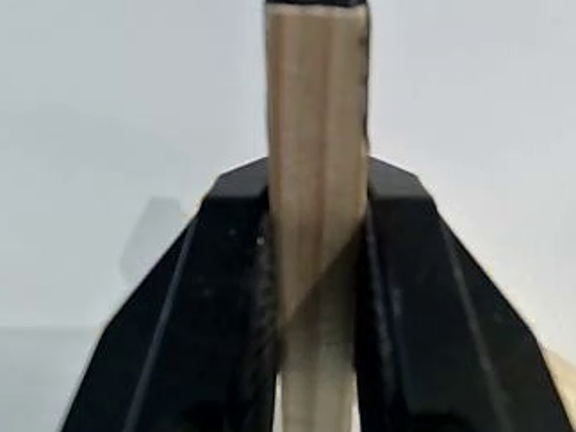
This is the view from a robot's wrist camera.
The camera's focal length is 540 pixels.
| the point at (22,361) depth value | 15.5 cm |
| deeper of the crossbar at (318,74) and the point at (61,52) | The point at (61,52) |
